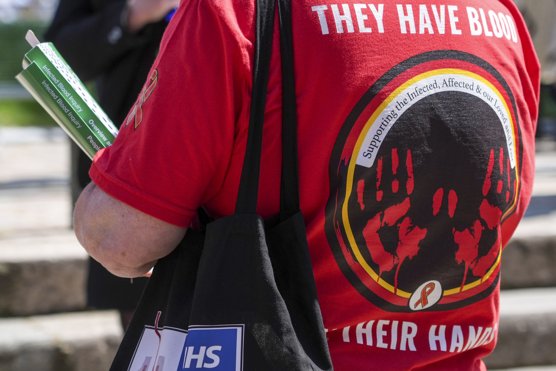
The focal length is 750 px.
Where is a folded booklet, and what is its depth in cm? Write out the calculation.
Pixel: (65, 97)
Edges: (25, 36), (104, 147)
Size in the image = √((104 - 25)² + (147 - 36)²) = 136 px
Real size ≈ 16.0 cm
Distance from the camera = focal length × real size / size in the image = 750 × 16.0 / 136 = 88.2 cm
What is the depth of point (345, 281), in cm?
83.1
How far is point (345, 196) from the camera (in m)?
0.807
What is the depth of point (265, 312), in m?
0.774
